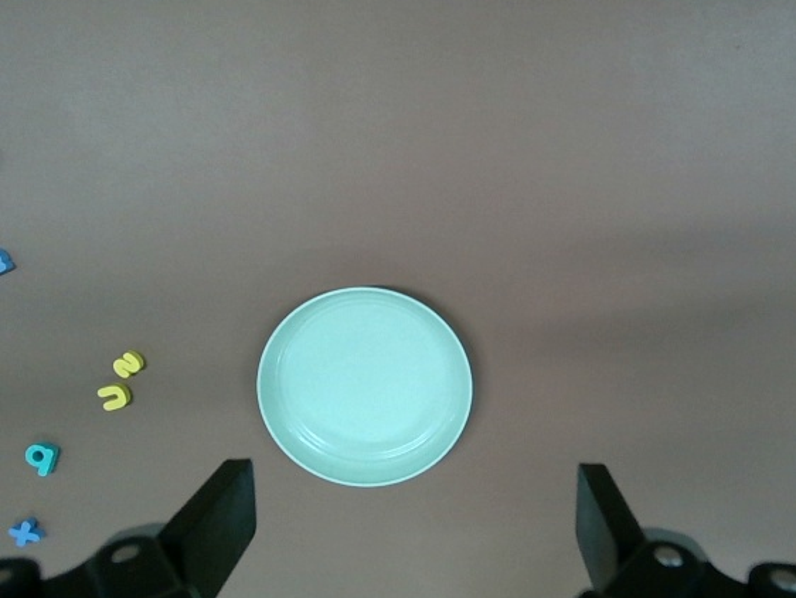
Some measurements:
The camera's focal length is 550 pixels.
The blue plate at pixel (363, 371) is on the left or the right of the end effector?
left
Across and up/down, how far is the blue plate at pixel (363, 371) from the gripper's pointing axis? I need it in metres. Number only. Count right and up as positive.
[-0.076, -0.074]
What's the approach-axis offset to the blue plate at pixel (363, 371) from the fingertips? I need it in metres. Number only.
0.358
